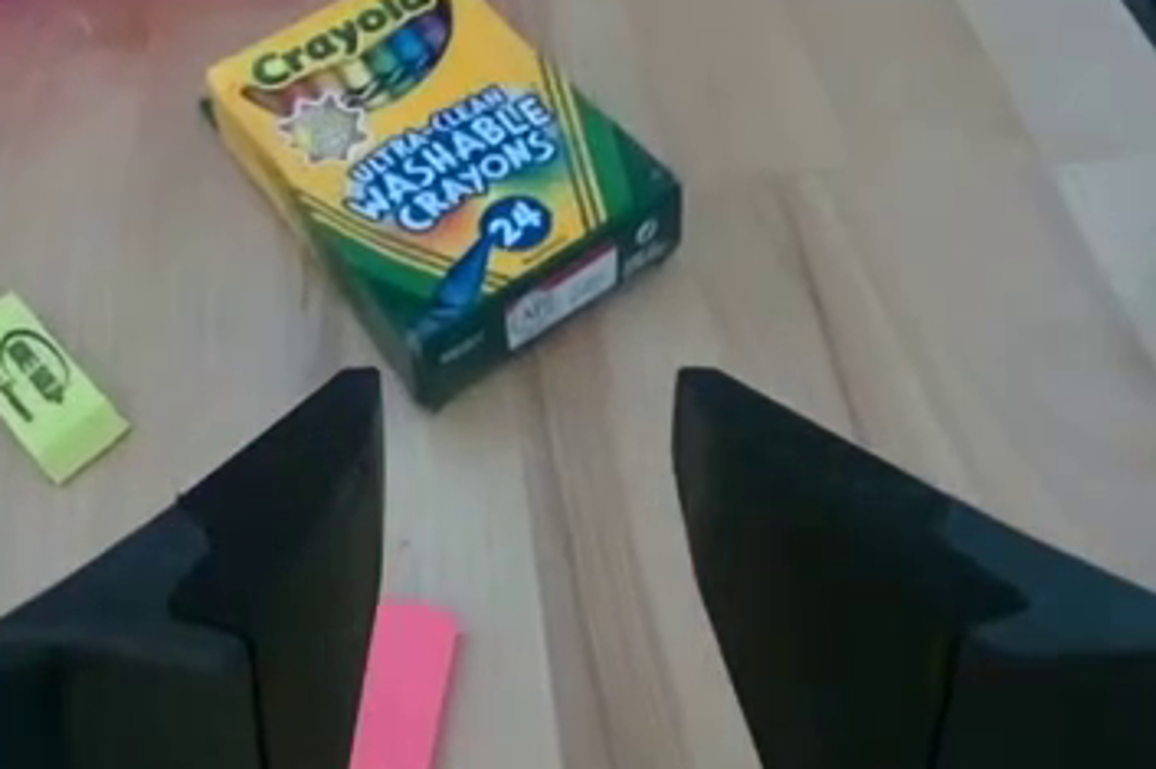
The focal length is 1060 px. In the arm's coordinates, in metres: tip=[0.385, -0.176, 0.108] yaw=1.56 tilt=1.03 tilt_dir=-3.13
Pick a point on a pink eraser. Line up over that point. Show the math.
Pink eraser: pixel (404, 701)
Where the gripper would land: (521, 716)
Offset right in the image ~ -0.022 m
Offset up in the image ~ 0.001 m
Image right, in the arm's axes = (cos(yaw), sin(yaw)) = (cos(1.56), sin(1.56)) = (0.011, 1.000)
Image up, in the arm's axes = (-sin(yaw), cos(yaw)) = (-1.000, 0.011)
Move = offset right * image right + offset up * image up = -0.022 * (0.011, 1.000) + 0.001 * (-1.000, 0.011) = (-0.001, -0.022) m
Target = tip + move = (0.385, -0.176) + (-0.001, -0.022) = (0.384, -0.198) m
Length of the move = sqrt((-0.001)**2 + (-0.022)**2) = 0.022 m
Lined up before moving (within 0.02 m)? 0.022 >= 0.02, so no
